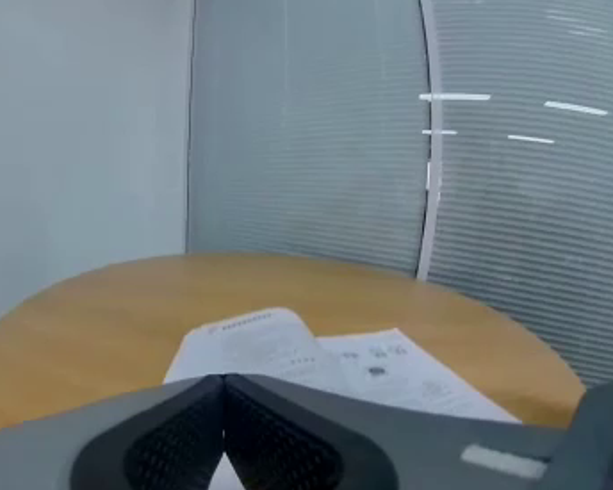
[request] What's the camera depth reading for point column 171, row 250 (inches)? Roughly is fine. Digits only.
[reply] 50
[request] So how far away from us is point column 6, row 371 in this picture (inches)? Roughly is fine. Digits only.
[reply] 6
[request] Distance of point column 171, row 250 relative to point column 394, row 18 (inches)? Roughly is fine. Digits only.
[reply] 56
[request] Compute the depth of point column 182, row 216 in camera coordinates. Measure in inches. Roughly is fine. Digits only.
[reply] 51
